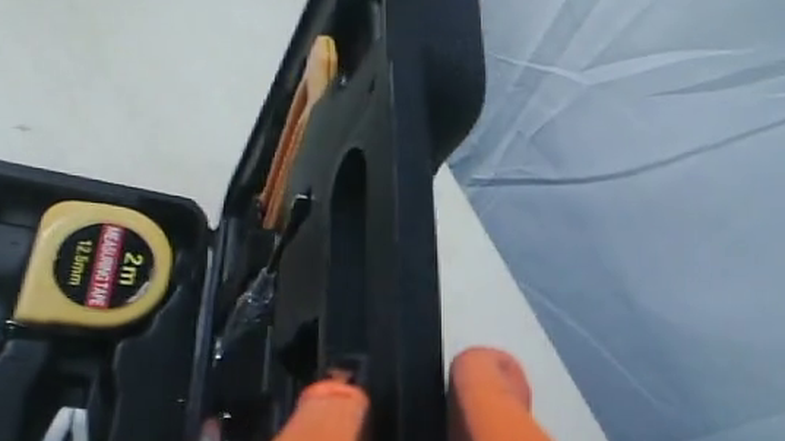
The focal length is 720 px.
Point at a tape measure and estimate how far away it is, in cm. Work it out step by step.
Pixel: (98, 273)
Opposite edges: (90, 328), (98, 204)
Size in the image = sqrt((98 - 90)^2 + (328 - 204)^2) = 124 px
Physical size ≈ 5.6 cm
Depth = focal length * physical size / size in the image = 720 * 5.6 / 124 = 32.5 cm
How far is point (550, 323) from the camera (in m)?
0.562
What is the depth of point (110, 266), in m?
0.311
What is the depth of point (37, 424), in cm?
28.0
